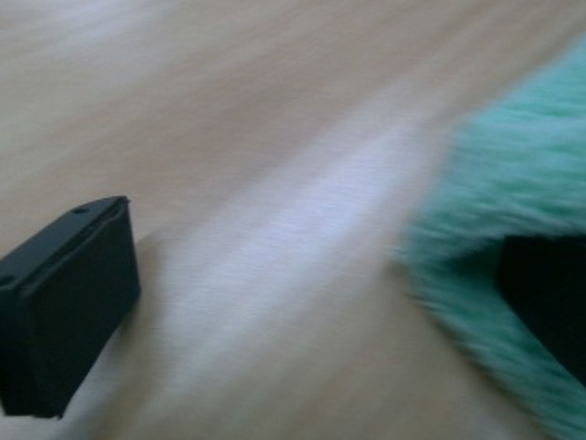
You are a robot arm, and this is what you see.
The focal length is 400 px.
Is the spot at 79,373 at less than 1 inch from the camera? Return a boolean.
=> False
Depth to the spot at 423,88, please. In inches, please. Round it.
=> It's roughly 5 inches from the lens.
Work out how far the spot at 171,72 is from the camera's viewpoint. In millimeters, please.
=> Looks like 123 millimeters.
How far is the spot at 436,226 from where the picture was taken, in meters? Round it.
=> About 0.09 meters.
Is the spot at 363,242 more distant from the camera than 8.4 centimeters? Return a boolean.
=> True
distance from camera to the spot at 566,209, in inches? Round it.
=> I'd estimate 3 inches.
